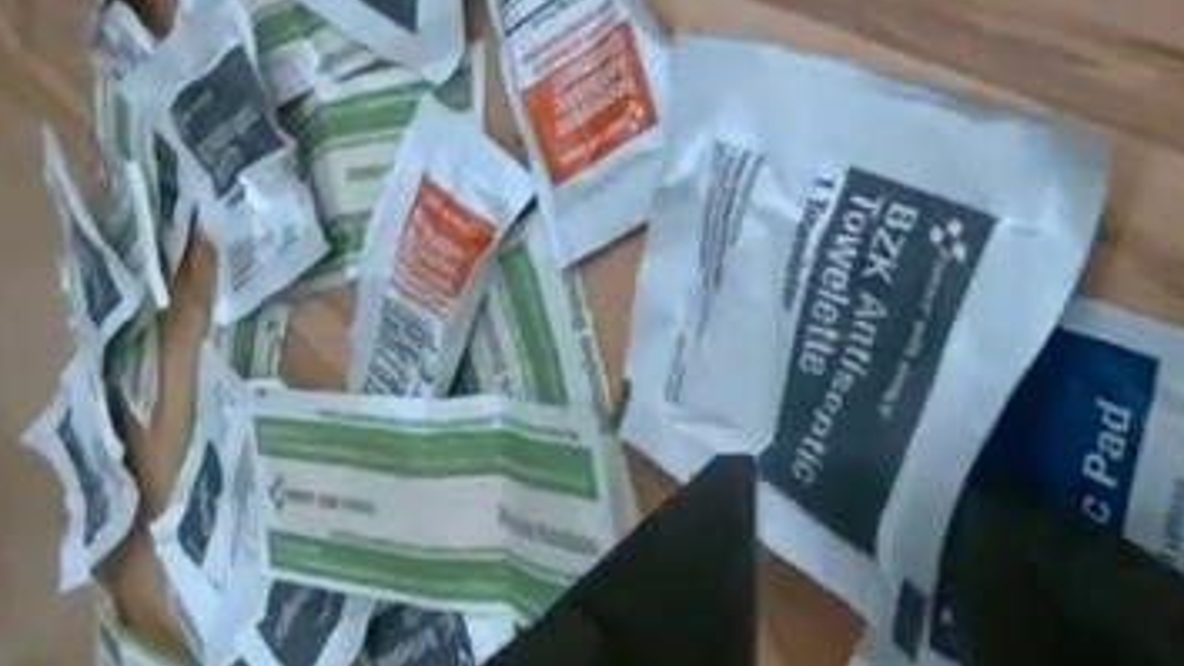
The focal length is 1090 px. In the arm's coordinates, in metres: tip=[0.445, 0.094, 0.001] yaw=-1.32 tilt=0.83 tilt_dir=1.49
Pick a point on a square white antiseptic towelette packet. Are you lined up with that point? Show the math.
Square white antiseptic towelette packet: at (851, 309)
Where the gripper would land if it went straight down: (900, 480)
Error right in the image: about -0.008 m
Error up in the image: about 0.017 m
Image right, in the arm's axes = (cos(yaw), sin(yaw)) = (cos(-1.32), sin(-1.32)) = (0.248, -0.969)
Image up, in the arm's axes = (-sin(yaw), cos(yaw)) = (0.969, 0.248)
Move = error right * image right + error up * image up = -0.008 * (0.248, -0.969) + 0.017 * (0.969, 0.248) = (0.014, 0.012) m
Goal = tip + move = (0.445, 0.094) + (0.014, 0.012) = (0.459, 0.106) m
Distance to move = sqrt(0.014^2 + 0.012^2) = 0.018 m
Lined up (within 0.02 m)? 0.018 < 0.02, so yes
